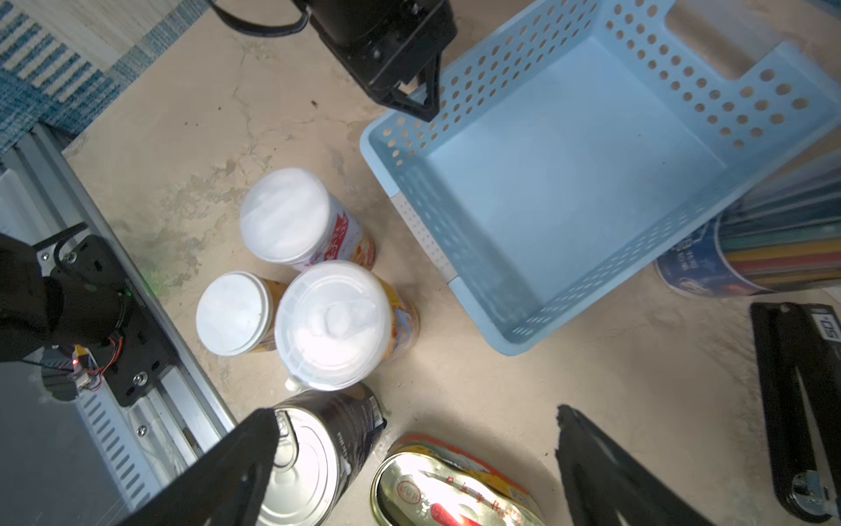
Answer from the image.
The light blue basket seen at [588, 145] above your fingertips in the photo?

Yes

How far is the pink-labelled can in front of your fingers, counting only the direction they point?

12.9 cm

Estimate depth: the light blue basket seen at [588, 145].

31.0 cm

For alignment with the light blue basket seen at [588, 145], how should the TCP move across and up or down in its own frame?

Right: 17.9 cm, then up: 5.1 cm

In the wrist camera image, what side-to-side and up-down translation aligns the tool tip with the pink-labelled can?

Left: 8.2 cm, then up: 1.5 cm

